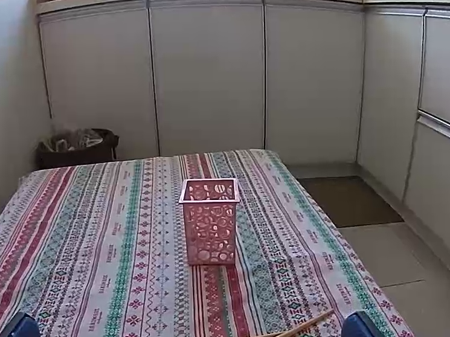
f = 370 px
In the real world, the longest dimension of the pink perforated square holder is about 12.2 cm.
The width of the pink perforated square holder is 6.6 cm.
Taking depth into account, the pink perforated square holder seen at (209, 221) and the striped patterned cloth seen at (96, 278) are 17.9 cm apart.
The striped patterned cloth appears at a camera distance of 50.8 cm.
